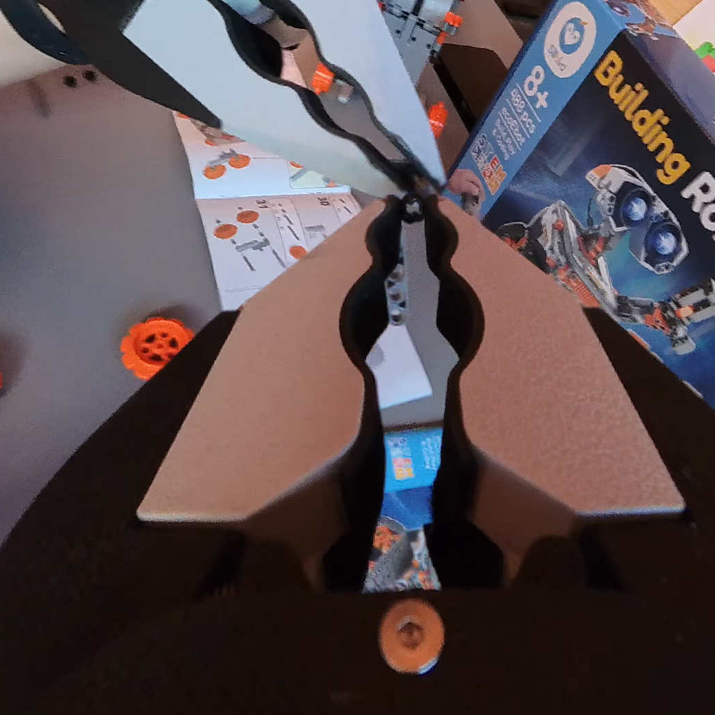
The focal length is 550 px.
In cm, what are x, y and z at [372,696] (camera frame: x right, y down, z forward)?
(0.2, 2.7, 5.3)

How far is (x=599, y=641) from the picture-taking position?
53 millimetres

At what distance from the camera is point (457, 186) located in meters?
0.454

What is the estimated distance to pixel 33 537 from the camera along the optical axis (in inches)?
2.83

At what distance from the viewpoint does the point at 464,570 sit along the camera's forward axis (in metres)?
0.351

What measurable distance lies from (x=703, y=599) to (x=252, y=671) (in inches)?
1.73

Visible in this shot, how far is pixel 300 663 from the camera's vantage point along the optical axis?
56 millimetres

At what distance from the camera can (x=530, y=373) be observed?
8.2 centimetres

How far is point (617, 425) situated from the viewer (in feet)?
0.243

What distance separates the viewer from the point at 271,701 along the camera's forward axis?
5.4 cm

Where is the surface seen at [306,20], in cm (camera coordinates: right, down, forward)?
(-1.4, -9.8, 14.7)

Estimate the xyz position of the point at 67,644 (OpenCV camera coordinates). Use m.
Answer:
(-0.027, 0.026, 0.063)

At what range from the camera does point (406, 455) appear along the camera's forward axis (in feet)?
1.206
